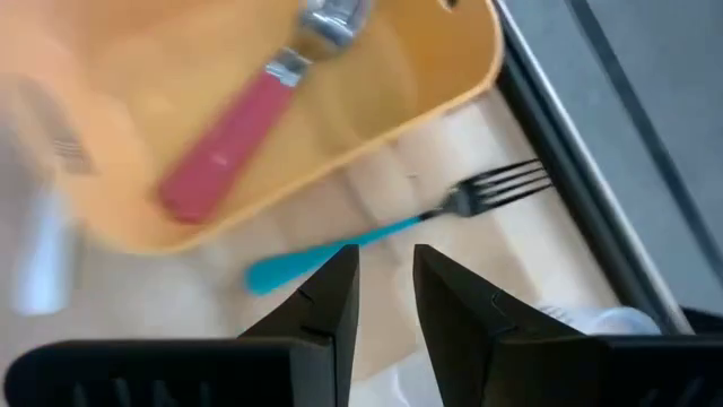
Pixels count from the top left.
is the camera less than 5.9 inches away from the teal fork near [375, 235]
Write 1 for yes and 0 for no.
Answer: 0
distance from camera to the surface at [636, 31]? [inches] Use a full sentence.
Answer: The surface at [636, 31] has a depth from the camera of 50.6 inches.
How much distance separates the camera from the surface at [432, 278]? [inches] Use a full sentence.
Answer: The surface at [432, 278] lies at roughly 3.6 inches from the camera.
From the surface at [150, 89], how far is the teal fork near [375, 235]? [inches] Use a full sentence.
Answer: The segment joining the surface at [150, 89] and the teal fork near [375, 235] has a length of 6.2 inches.
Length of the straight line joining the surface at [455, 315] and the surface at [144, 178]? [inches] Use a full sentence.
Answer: The estimated distance from the surface at [144, 178] to the surface at [455, 315] is 7.8 inches.
